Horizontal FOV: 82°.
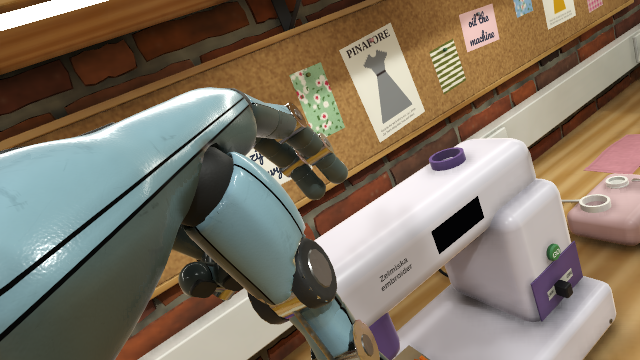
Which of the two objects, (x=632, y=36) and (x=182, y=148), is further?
(x=632, y=36)

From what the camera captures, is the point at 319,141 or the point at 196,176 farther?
the point at 319,141

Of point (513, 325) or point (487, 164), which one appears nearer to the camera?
point (487, 164)

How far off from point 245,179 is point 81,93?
0.547 metres

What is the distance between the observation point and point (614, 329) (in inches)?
19.84

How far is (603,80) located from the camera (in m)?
1.097

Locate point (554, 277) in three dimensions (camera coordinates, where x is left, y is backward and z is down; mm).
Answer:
(-300, -475, 125)

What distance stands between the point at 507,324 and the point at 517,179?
0.195 m

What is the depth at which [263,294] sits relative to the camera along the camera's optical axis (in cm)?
11.7

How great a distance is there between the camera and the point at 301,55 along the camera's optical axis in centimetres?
66.9

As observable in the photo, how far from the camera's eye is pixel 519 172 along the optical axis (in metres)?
0.467

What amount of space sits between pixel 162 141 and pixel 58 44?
49.8cm

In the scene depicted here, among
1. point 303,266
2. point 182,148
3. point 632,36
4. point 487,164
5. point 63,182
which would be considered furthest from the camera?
point 632,36

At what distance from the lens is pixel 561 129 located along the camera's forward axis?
1.095 metres

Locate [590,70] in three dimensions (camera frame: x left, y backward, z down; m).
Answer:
(-0.772, -1.060, -0.313)

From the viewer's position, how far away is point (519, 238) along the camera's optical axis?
440mm

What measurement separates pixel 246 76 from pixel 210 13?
0.371 ft

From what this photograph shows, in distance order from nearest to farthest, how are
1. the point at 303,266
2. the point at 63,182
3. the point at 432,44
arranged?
the point at 63,182, the point at 303,266, the point at 432,44

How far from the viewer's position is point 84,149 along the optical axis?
2.83 inches

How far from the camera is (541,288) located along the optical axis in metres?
0.464

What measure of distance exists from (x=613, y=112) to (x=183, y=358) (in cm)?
130.0

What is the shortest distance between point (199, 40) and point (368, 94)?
32.9cm

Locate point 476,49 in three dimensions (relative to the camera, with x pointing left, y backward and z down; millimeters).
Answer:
(-370, -877, -308)
